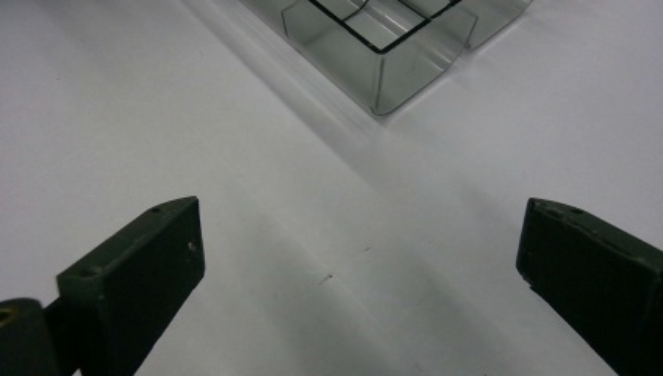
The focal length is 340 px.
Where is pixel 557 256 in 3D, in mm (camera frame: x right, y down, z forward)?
(52, 16, 78)

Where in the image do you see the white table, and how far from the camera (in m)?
[157,118], 0.163 m

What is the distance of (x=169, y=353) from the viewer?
11.9 centimetres

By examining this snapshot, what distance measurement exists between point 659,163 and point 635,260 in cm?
12.0

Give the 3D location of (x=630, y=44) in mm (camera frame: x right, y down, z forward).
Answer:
(150, -71, 170)

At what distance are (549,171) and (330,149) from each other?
0.093 metres

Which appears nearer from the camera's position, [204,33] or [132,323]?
[132,323]

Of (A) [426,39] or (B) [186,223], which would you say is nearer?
(B) [186,223]

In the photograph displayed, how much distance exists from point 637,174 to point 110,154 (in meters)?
0.230

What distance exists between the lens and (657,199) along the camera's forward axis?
136 millimetres

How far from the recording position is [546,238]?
8.1 cm

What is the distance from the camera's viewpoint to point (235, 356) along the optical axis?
0.388 feet

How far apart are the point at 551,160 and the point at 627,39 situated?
0.088 meters

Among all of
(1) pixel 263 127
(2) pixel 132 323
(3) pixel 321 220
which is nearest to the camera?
(2) pixel 132 323

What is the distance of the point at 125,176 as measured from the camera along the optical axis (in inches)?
5.92

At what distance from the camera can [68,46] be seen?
0.186m

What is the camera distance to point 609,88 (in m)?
0.159

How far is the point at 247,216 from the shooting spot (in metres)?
0.140
